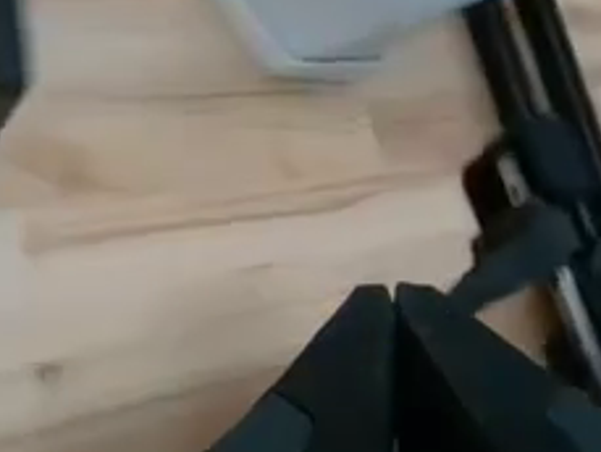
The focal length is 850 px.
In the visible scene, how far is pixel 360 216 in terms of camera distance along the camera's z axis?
0.491m

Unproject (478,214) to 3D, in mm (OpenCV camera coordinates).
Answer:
(80, -6, 381)

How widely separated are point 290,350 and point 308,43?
0.163 metres

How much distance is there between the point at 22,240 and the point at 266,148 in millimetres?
144

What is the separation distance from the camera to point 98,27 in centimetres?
44.2

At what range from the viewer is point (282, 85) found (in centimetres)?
49.1

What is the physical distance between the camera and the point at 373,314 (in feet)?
0.307

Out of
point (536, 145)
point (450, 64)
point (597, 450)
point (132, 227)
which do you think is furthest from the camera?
point (450, 64)

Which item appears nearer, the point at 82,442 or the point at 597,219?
the point at 597,219

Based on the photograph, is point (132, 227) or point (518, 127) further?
point (132, 227)

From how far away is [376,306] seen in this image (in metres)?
0.096

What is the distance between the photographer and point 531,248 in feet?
1.071

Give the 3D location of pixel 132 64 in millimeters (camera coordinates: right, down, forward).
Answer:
(-88, -86, 447)

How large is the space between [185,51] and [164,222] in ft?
0.329

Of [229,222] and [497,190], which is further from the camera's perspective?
[229,222]

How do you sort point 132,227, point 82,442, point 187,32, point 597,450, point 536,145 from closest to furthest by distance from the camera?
point 597,450 → point 536,145 → point 82,442 → point 132,227 → point 187,32

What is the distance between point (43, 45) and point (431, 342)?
0.382 meters

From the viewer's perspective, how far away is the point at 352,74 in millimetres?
514

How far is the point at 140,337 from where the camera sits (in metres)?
0.407

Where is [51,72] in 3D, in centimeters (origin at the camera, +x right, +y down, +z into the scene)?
(-12.4, -7.7, 42.3)

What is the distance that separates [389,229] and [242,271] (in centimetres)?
10.1

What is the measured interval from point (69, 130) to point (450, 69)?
0.868 feet

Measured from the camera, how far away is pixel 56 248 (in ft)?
1.312
